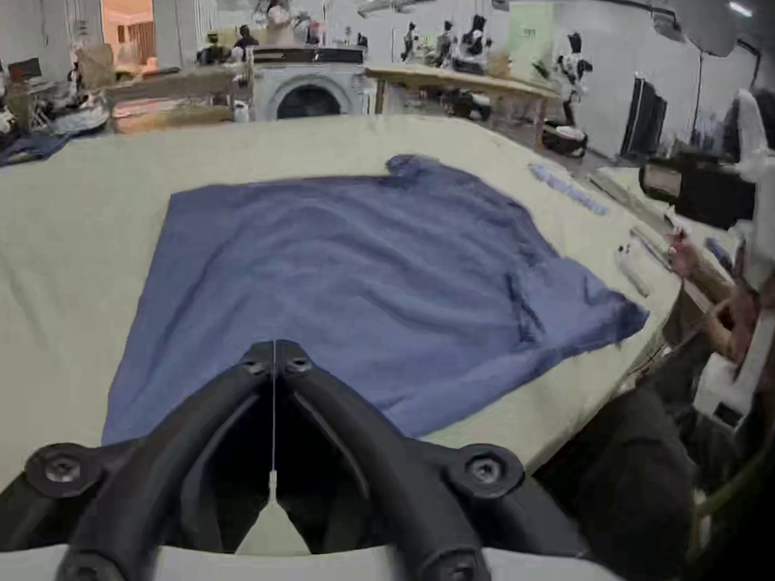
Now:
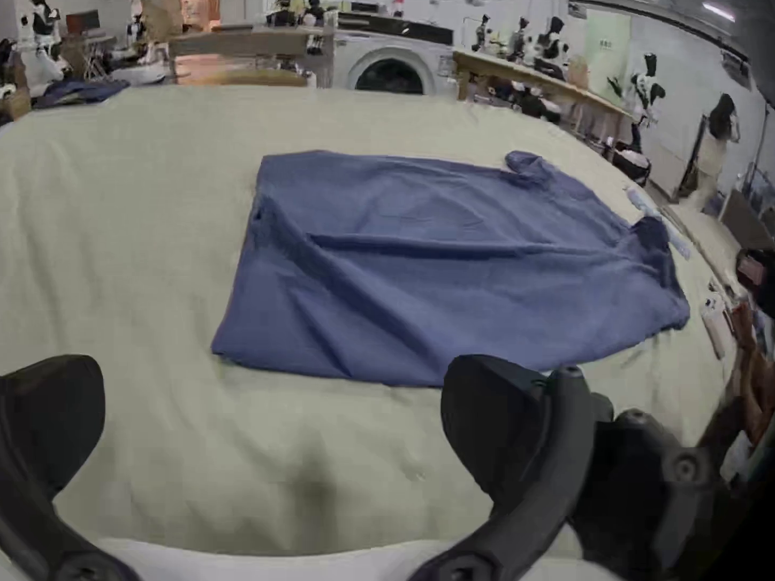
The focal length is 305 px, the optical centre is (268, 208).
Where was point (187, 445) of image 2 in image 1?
[112, 384]
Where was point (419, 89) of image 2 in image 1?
[337, 108]
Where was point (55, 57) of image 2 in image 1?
[1, 109]
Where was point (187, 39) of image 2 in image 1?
[120, 88]
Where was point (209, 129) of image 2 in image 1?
[135, 175]
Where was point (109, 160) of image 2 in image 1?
[58, 210]
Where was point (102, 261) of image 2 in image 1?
[58, 284]
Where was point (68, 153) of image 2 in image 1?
[24, 207]
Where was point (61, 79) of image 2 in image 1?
[7, 132]
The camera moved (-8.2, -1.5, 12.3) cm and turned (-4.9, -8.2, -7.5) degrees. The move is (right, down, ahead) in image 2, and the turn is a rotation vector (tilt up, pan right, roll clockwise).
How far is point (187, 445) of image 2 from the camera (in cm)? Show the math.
Same point in image 1: (112, 384)
Lens distortion: too large to triangulate
Depth by eye ~ 14.2 cm
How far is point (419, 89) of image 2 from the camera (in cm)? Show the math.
Same point in image 1: (337, 108)
Lens distortion: too large to triangulate
Depth by eye ~ 129.6 cm
